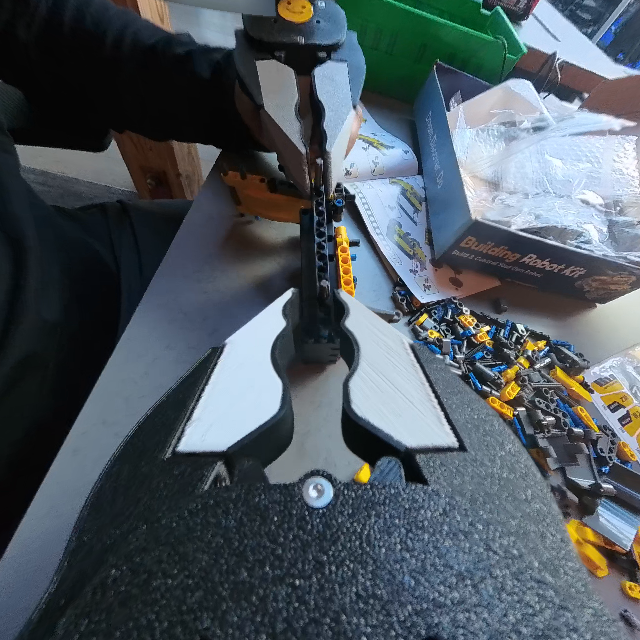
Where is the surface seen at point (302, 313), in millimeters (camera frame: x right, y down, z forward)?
(-10, -4, 158)

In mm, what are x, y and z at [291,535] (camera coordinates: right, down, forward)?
(-5, 37, 46)

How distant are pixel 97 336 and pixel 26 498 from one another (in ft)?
0.396

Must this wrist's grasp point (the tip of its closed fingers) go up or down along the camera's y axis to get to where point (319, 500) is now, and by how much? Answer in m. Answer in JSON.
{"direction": "down", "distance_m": 0.050}

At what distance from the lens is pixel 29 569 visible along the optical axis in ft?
0.433

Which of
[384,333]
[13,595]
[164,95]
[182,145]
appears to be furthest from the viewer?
[182,145]

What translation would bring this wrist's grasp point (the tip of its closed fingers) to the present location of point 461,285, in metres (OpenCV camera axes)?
(0.151, -0.022, 0.133)

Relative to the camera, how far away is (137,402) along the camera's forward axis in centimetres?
17.6

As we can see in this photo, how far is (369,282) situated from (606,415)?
0.826 feet

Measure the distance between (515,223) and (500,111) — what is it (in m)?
0.156

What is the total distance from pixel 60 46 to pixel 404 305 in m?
0.403

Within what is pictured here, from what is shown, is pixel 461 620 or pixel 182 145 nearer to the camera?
pixel 461 620

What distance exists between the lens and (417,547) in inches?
1.75

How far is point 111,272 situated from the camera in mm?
295

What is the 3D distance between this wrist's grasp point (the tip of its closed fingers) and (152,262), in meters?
0.261

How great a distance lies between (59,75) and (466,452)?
0.449 m

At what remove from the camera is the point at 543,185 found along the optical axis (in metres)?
0.346

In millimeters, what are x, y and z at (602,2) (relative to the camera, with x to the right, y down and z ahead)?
(2237, -2509, 2124)

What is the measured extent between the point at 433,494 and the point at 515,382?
9.44 inches

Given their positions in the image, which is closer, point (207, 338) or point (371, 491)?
point (371, 491)

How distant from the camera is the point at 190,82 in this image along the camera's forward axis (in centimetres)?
26.5

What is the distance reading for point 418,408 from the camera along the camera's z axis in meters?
0.073

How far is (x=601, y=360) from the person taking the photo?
28.2 cm

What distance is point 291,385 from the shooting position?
20.2 centimetres

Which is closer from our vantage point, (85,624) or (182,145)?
(85,624)

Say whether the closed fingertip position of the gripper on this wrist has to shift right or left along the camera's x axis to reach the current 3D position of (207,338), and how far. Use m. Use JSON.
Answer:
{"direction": "left", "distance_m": 0.085}

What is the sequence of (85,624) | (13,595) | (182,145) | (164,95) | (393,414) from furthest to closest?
(182,145)
(164,95)
(13,595)
(393,414)
(85,624)
